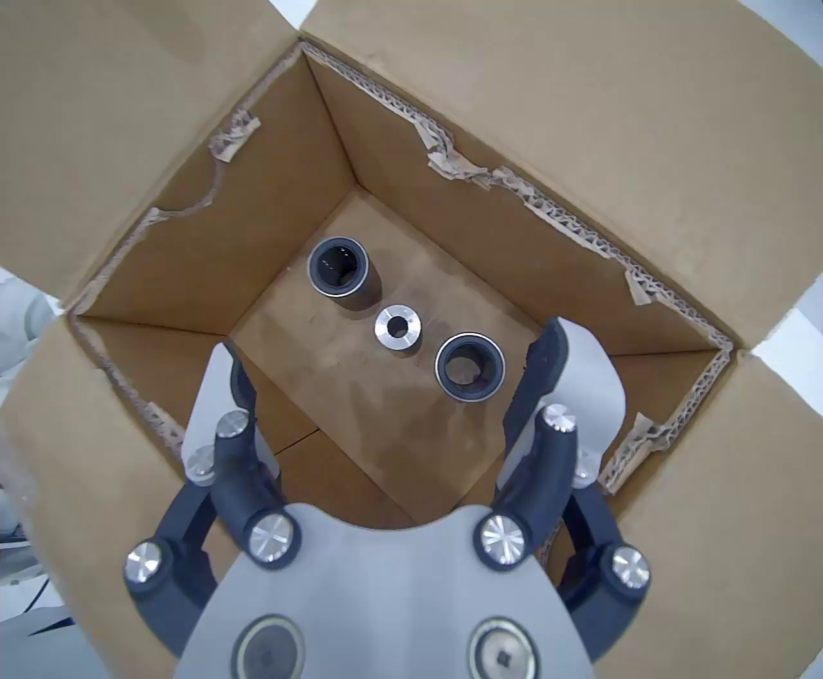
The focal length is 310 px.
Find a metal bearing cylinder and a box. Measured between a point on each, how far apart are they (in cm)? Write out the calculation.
Metal bearing cylinder: at (341, 269), depth ≈ 27.9 cm
Box: at (618, 170), depth ≈ 13.4 cm
Offset across the image ≈ 15.5 cm
Depth offset = 27.9 - 13.4 = 14.5 cm
Total distance = √(offset across the image² + depth offset²) = √(15.5² + 14.5²) = 21.2 cm
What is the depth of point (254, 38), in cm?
17.1
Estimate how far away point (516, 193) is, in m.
0.155
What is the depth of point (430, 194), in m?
0.227
